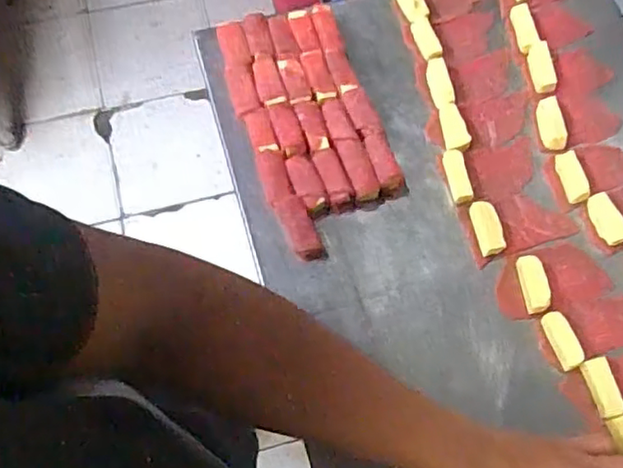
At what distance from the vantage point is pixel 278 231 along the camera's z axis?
0.536m

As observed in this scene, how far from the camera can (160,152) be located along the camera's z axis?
1719 millimetres

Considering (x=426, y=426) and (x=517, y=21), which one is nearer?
(x=426, y=426)

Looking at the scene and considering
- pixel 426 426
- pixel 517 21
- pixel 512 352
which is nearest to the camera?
pixel 426 426

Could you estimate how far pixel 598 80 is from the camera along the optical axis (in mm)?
594

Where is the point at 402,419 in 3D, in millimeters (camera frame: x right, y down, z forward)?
(60, 121, 390)

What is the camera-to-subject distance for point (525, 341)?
0.504 m

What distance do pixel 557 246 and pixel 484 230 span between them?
2.73 inches

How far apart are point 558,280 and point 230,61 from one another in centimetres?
36.1

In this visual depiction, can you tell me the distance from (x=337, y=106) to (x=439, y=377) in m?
0.262

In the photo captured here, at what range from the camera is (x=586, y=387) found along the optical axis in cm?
48.1

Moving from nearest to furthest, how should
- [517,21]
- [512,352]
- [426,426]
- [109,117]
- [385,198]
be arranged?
[426,426] → [512,352] → [385,198] → [517,21] → [109,117]

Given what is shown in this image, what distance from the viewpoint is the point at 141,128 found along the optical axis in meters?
1.742

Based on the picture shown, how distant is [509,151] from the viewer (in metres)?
0.570

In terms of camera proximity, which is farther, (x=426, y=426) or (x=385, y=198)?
(x=385, y=198)

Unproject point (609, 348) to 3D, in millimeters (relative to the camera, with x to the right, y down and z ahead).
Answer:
(257, 98, 500)

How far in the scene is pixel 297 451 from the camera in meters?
1.310

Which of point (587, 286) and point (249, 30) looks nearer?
point (587, 286)

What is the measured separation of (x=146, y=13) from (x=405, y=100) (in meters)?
1.399

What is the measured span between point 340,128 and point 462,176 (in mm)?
121

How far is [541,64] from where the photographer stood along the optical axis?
1.933 feet

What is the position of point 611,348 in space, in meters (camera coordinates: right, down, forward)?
(0.259, 0.098, 0.499)

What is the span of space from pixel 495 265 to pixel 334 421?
0.730 ft
